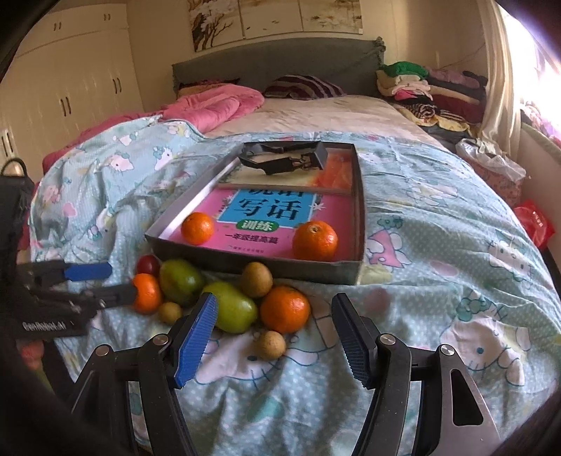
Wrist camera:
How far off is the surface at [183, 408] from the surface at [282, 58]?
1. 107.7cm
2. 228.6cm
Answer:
2
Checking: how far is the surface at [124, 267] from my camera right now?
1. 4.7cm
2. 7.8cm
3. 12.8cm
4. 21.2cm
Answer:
4
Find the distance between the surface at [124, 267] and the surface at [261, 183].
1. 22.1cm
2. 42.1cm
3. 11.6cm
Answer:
1
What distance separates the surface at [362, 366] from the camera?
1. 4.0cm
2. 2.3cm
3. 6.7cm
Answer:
3
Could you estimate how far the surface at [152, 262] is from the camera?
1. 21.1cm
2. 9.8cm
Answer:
1
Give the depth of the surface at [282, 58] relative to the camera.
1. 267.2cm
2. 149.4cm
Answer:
2
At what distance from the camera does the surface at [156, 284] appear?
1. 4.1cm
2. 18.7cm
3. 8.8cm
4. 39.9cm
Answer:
2
